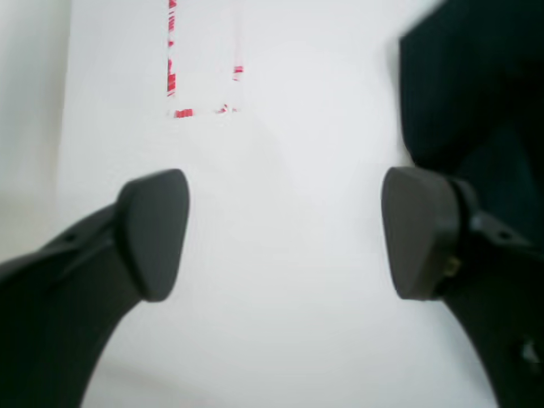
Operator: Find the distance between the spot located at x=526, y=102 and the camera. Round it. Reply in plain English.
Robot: Its depth is about 8 inches.
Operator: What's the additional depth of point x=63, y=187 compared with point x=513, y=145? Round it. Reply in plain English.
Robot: That's about 7 inches.
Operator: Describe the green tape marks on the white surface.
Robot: The marks are red, not green.
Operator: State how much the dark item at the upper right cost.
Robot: Can't tell from the photo.
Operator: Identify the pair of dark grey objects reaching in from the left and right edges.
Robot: They are the fingers of the gripper.
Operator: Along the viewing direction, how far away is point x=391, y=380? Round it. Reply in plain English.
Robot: Roughly 9 inches.
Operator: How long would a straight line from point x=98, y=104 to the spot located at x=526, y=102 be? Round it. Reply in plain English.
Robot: About 17 inches, straight-line.
